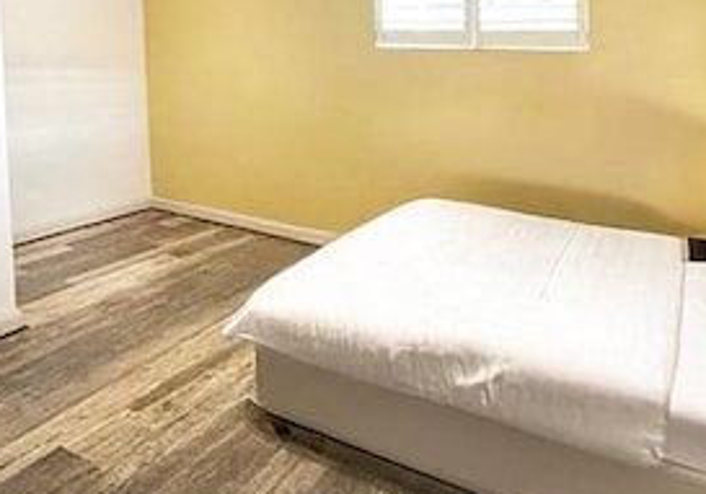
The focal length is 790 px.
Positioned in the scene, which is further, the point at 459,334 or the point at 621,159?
the point at 621,159

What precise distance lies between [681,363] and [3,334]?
9.37ft

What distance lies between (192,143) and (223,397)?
3394mm

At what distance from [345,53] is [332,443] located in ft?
10.3

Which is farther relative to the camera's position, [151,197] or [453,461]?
[151,197]

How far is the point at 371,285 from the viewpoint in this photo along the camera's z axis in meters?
2.77

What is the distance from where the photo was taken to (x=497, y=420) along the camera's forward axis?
222 centimetres

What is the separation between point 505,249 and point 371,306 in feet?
3.36

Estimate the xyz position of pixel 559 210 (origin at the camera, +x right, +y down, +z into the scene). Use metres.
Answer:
(1.16, -0.21, 4.52)

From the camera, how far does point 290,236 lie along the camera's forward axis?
5.54 meters

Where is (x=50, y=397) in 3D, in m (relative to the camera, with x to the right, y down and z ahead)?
(-1.17, 0.58, 2.99)

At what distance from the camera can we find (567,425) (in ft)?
6.82

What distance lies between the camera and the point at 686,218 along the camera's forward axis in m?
4.17

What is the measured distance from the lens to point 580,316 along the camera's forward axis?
8.24 ft

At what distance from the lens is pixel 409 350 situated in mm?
2353

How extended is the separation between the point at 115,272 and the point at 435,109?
85.8 inches

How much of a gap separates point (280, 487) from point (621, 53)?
3.00 metres

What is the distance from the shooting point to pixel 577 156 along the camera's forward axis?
4427mm

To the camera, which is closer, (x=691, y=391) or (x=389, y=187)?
(x=691, y=391)

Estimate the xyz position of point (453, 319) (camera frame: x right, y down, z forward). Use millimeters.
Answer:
(302, 220, 2426)

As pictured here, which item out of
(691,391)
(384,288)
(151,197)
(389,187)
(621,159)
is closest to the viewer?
(691,391)

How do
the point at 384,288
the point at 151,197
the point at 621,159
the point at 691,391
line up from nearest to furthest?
the point at 691,391
the point at 384,288
the point at 621,159
the point at 151,197

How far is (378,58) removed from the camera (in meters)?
5.01
